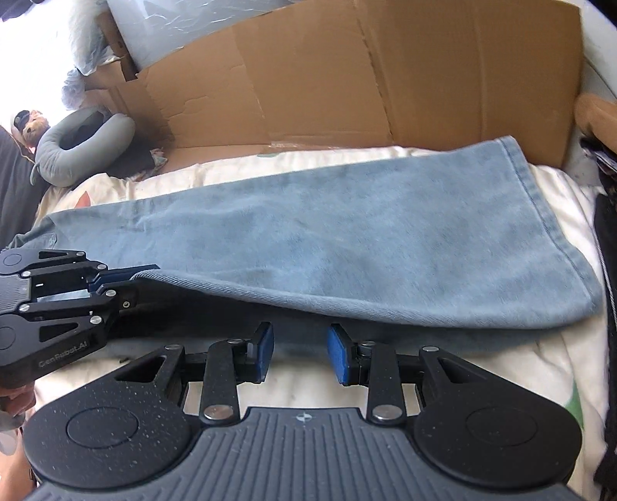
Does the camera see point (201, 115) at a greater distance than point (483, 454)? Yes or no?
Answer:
Yes.
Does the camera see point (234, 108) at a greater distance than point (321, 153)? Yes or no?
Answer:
Yes.
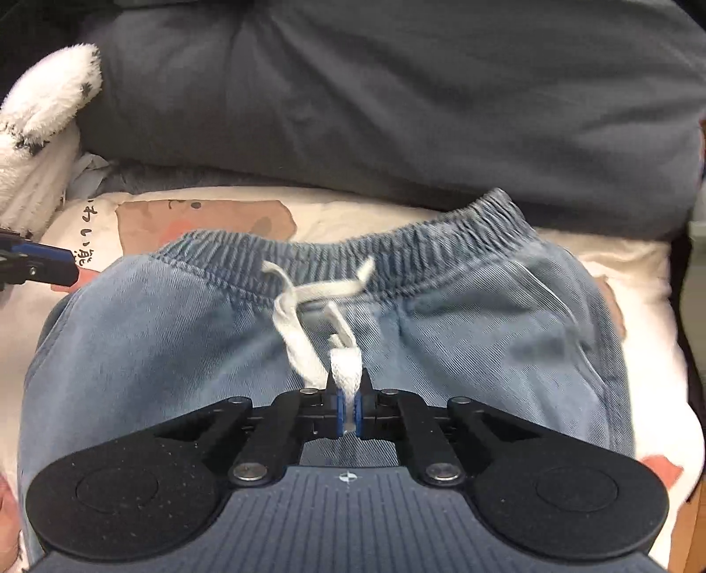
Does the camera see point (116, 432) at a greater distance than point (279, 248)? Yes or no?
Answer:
No.
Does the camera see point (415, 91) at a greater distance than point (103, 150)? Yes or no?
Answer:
No.
